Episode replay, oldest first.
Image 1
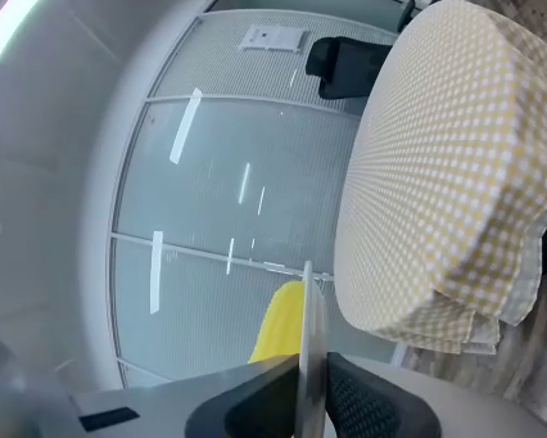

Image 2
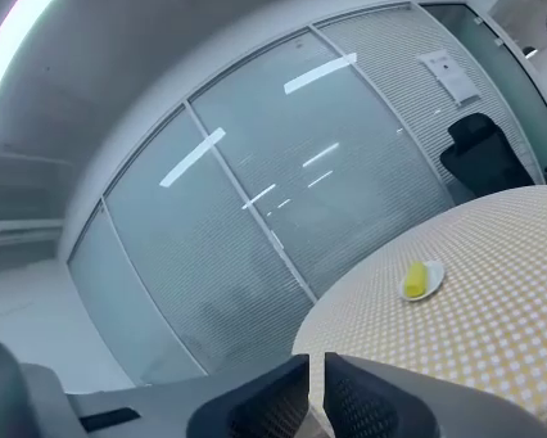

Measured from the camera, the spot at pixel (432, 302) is 28.6 cm away.
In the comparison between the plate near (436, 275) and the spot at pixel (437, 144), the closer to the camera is the plate near (436, 275).
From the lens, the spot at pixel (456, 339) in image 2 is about 16.9 cm away.
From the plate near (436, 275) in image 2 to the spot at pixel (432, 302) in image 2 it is 10.4 cm.
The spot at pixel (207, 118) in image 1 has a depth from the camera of 134.4 cm.
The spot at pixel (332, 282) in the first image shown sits 109.5 cm from the camera.
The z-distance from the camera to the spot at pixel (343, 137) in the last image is 111.7 cm.
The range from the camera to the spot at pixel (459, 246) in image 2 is 38.9 cm.
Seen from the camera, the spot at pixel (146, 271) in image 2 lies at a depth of 138.4 cm.
